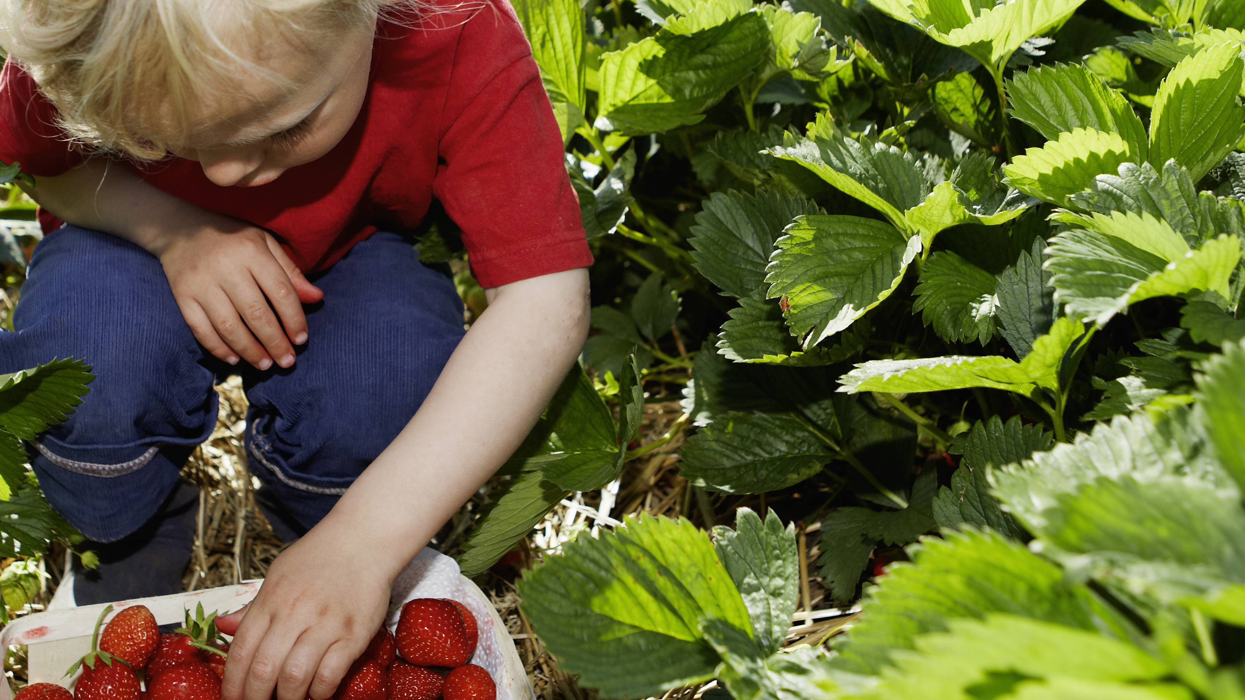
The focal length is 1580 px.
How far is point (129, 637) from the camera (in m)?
0.65
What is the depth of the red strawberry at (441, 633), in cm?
64.1
